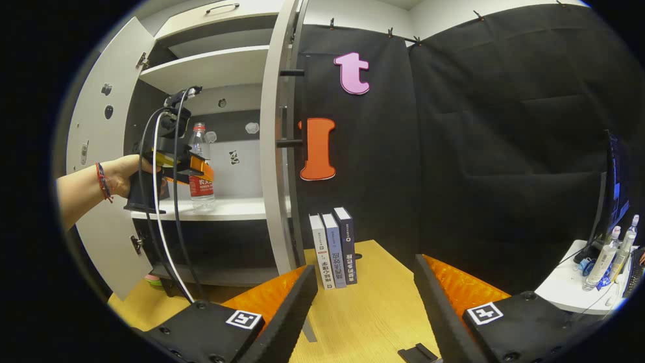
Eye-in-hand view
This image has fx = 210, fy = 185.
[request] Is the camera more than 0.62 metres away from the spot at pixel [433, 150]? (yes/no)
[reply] yes
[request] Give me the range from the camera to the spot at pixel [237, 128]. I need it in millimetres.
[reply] 739
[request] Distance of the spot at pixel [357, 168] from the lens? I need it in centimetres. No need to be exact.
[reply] 101
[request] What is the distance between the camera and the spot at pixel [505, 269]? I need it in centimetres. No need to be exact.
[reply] 60
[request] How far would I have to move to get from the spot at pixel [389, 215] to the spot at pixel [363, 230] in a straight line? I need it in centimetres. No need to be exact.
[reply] 17
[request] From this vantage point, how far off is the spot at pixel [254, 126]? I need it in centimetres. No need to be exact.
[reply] 75
